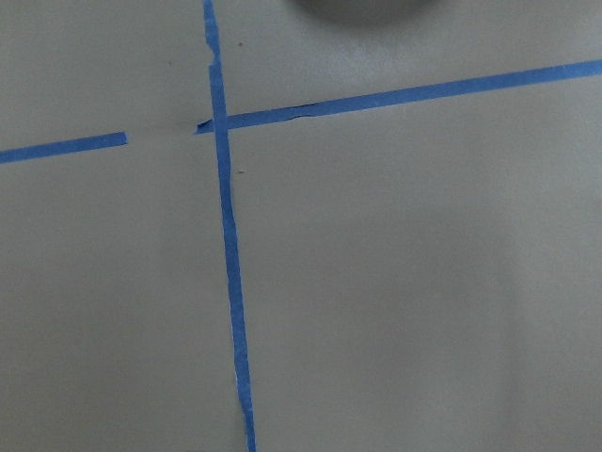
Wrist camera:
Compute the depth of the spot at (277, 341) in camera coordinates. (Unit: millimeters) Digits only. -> 300
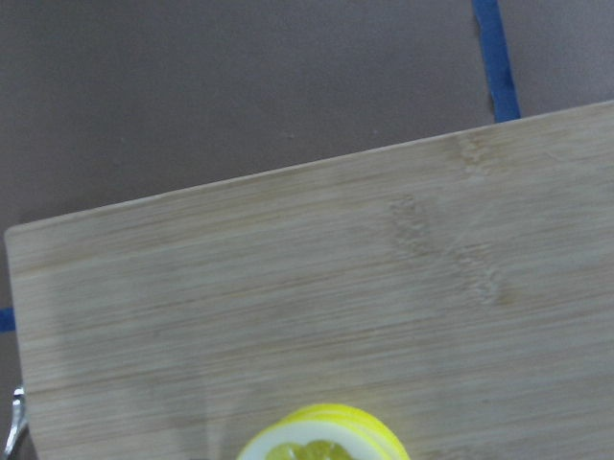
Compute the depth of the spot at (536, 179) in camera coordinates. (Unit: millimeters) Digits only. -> 168
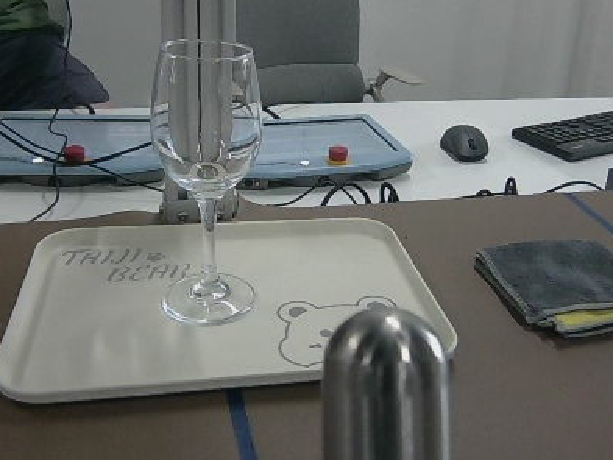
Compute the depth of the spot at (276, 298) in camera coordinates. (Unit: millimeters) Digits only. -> 576
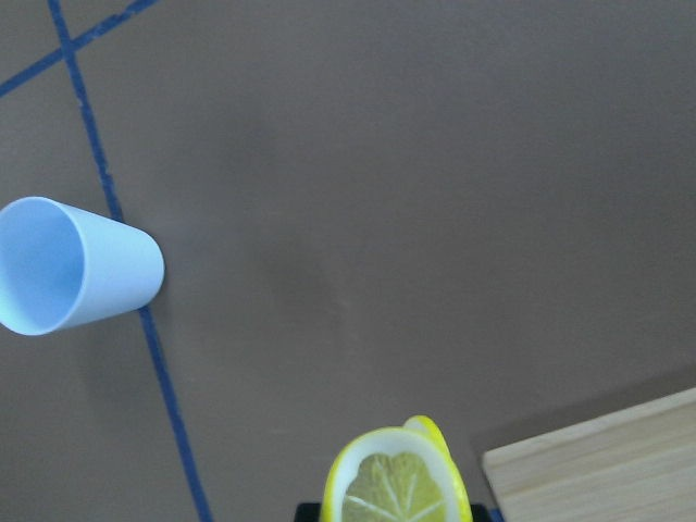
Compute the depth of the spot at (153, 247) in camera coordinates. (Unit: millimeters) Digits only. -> 344
